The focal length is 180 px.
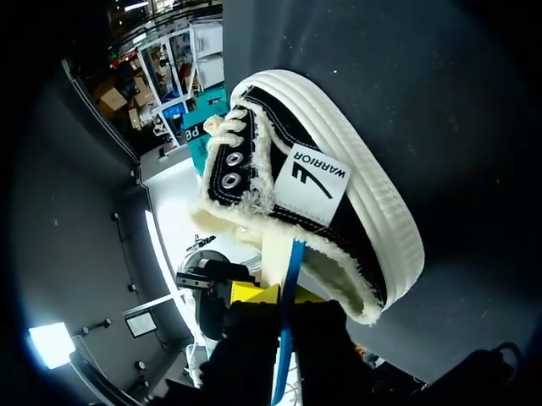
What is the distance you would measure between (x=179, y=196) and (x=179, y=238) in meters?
0.68

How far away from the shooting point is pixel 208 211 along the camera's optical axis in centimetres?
9.2

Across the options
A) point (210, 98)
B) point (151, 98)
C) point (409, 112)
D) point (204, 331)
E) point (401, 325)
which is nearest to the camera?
point (409, 112)

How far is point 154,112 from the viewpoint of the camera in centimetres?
139.8

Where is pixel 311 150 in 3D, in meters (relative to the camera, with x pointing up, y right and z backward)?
(0.038, 0.017, -0.099)

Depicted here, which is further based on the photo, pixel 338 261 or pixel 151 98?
pixel 151 98

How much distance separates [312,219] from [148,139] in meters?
3.38

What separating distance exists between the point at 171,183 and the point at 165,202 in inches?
13.06

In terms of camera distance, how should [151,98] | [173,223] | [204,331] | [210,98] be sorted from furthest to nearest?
[173,223]
[151,98]
[210,98]
[204,331]

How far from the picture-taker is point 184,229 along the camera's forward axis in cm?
256.2

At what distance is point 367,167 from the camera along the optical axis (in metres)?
0.10

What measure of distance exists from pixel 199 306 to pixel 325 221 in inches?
7.60

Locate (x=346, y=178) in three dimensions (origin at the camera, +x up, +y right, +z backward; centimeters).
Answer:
(2.0, 3.6, -9.3)

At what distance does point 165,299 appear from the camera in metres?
1.09

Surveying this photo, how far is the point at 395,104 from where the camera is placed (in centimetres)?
6.7

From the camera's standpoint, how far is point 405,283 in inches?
3.30

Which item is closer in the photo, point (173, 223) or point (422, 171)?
point (422, 171)

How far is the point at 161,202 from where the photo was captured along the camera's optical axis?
2.53 metres

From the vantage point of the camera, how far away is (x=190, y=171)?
2637 millimetres

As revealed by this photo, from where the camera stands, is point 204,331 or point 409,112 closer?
point 409,112

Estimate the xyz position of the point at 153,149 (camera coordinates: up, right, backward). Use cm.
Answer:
(120.0, -233.9, -245.8)

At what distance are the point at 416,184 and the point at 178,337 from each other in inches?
137.12

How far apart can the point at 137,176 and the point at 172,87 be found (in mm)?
1918
